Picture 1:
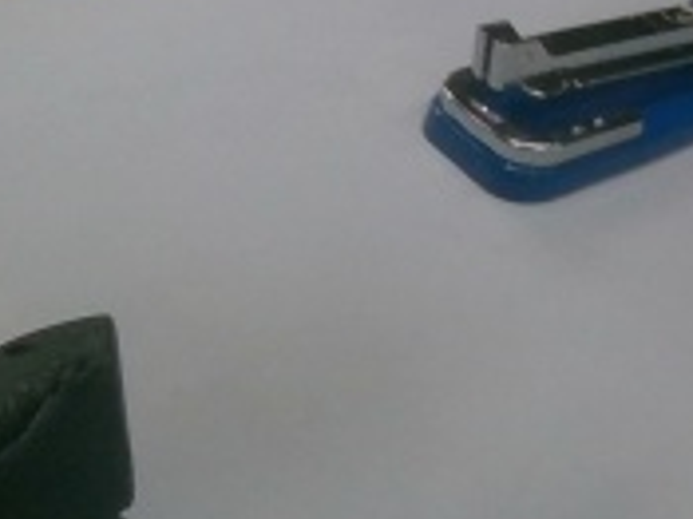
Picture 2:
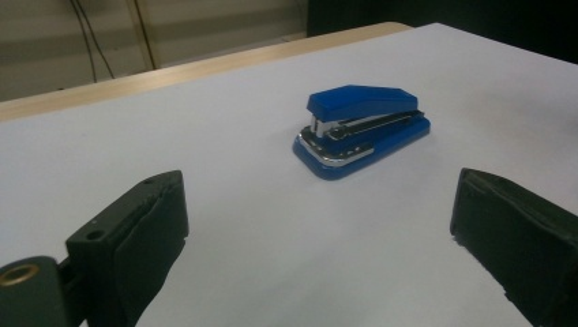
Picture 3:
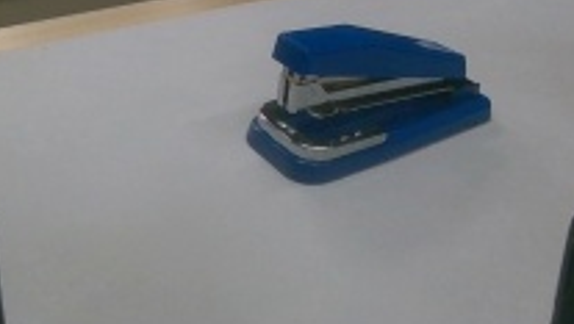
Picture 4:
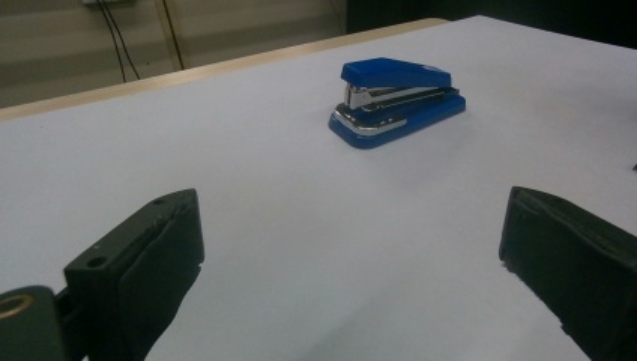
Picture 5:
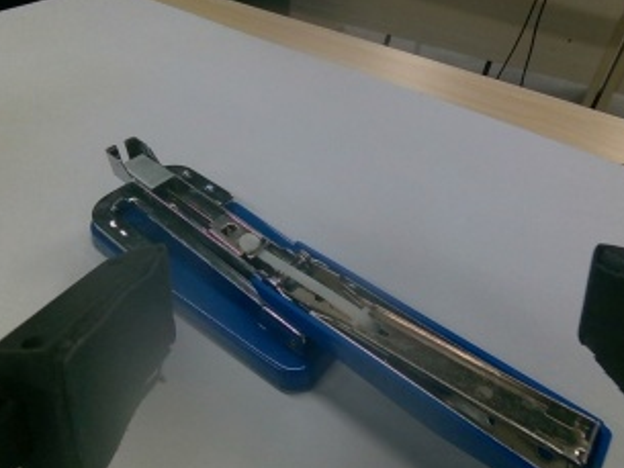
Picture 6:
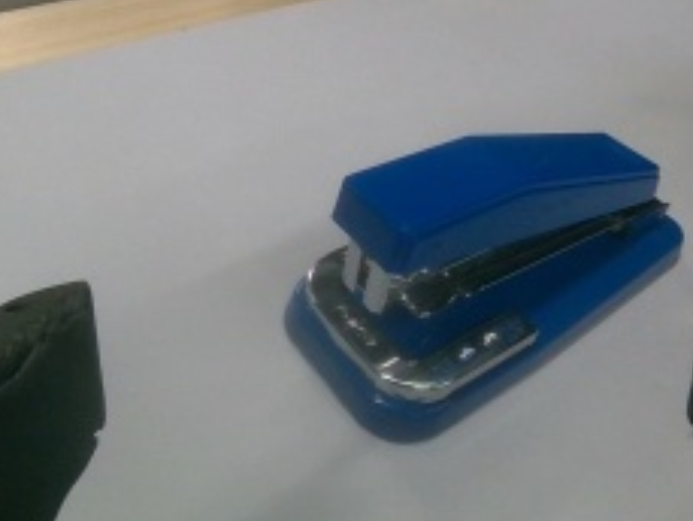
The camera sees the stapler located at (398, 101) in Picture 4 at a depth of 0.283m.
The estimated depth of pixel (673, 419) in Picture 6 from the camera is 0.179m.
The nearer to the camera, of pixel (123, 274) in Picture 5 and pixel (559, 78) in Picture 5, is pixel (123, 274) in Picture 5.
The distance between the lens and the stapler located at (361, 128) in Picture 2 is 0.247m.
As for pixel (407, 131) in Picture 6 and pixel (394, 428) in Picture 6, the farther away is pixel (407, 131) in Picture 6.
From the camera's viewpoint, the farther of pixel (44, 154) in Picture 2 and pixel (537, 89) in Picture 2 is pixel (537, 89) in Picture 2.
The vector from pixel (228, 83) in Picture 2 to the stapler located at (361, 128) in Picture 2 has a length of 0.182m.
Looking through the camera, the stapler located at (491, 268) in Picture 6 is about 0.176m away.
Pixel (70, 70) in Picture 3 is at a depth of 0.363m.
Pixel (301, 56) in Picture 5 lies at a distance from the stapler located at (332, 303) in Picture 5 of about 0.266m.
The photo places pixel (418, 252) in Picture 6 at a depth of 0.142m.
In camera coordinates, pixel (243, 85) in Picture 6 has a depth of 0.277m.
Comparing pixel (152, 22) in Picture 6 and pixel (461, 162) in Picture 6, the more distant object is pixel (152, 22) in Picture 6.
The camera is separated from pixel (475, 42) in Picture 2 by 0.481m.
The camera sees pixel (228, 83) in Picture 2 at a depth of 0.352m.
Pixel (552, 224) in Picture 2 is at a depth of 0.063m.
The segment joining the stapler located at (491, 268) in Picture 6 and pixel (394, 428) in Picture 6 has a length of 0.050m.
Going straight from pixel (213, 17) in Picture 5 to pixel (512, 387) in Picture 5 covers 0.469m.
